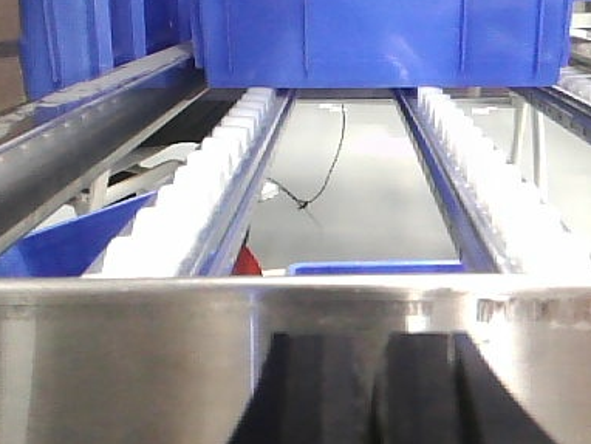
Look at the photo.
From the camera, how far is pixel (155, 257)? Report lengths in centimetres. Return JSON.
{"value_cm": 30.5}
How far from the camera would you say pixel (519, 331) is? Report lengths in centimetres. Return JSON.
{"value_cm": 19.8}
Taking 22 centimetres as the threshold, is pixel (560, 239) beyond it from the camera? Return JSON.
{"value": true}
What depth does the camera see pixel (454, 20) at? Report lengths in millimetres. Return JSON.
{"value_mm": 657}
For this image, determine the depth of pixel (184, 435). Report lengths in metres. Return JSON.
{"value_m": 0.203}
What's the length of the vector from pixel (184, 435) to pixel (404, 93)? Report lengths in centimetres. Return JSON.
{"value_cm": 52.7}
